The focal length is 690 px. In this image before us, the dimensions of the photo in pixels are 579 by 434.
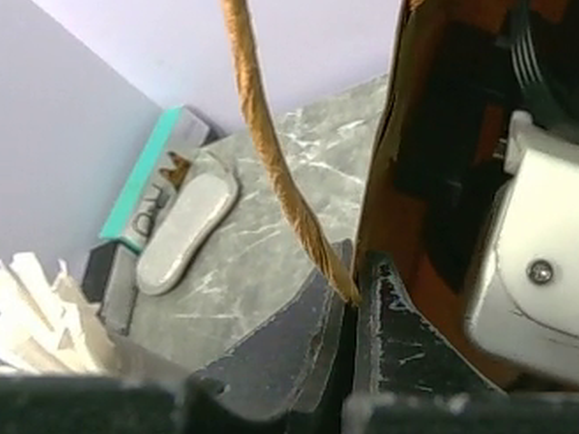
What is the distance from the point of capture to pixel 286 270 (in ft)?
2.149

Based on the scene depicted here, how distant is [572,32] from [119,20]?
69.1 cm

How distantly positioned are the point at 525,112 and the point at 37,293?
0.394 metres

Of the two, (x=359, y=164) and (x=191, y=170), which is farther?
(x=191, y=170)

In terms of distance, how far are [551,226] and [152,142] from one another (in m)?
0.780

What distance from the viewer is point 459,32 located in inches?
7.31

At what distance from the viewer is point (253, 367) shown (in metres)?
0.086

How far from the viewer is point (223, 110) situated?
89.3 cm

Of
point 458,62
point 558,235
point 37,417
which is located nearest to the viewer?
point 37,417

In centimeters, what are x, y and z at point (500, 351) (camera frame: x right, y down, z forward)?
(4.3, 2.8, 13.9)

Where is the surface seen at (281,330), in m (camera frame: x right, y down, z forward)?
(-0.001, 0.016, 0.099)

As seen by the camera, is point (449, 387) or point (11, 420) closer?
point (11, 420)

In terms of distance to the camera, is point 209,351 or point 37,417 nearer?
point 37,417

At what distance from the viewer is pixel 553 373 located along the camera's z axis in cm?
13.5

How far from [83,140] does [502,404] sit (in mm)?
841

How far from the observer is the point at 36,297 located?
1.613ft

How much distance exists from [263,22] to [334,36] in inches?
3.09

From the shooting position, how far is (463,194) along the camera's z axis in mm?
187

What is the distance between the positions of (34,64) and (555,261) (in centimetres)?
76.0

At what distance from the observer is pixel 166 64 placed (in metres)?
0.846

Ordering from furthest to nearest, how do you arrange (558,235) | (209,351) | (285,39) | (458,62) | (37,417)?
(285,39)
(209,351)
(458,62)
(558,235)
(37,417)

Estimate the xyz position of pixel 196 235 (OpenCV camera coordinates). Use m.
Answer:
(-0.096, 0.019, 0.759)

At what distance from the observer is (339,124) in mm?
728
